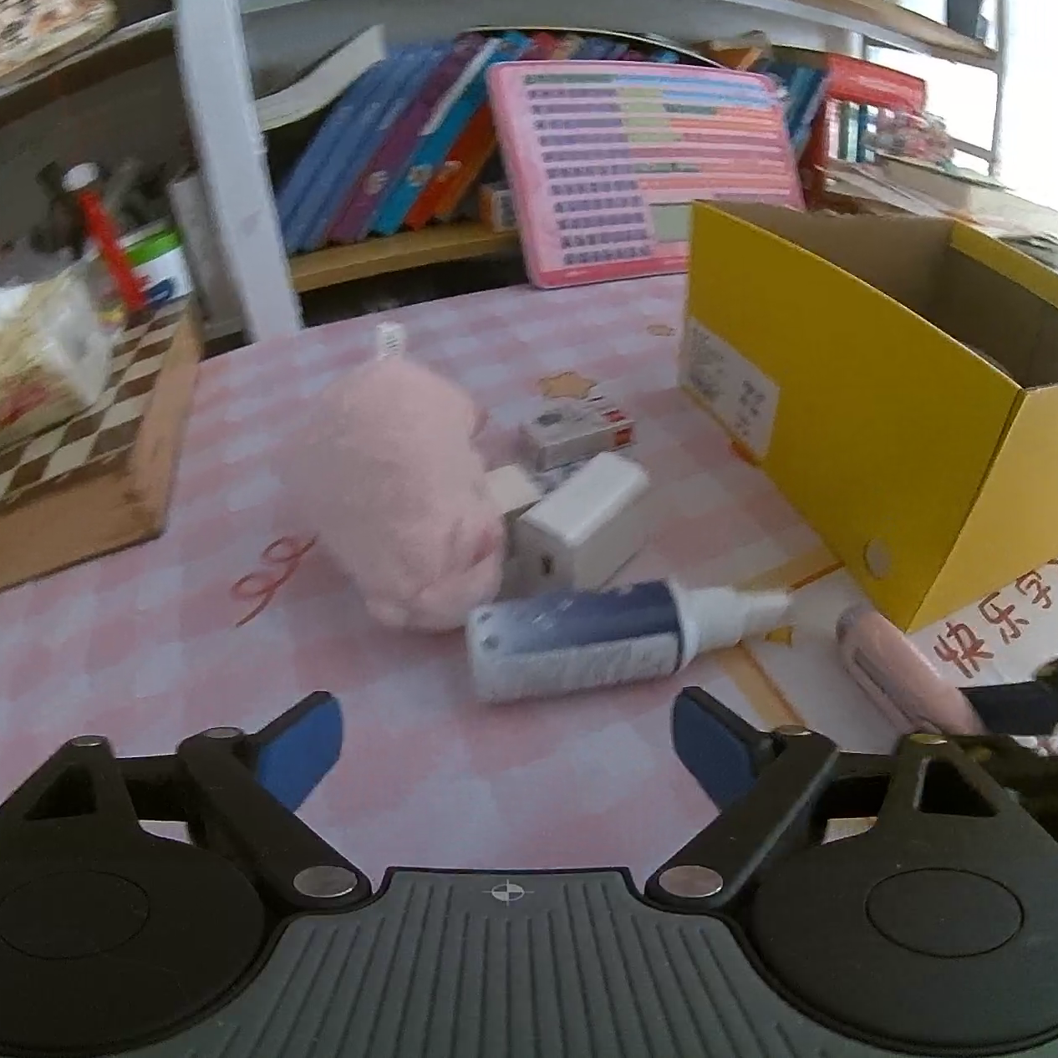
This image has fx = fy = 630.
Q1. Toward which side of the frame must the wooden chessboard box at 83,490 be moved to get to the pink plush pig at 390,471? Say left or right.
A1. right

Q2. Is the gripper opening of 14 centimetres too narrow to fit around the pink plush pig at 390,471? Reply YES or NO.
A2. NO

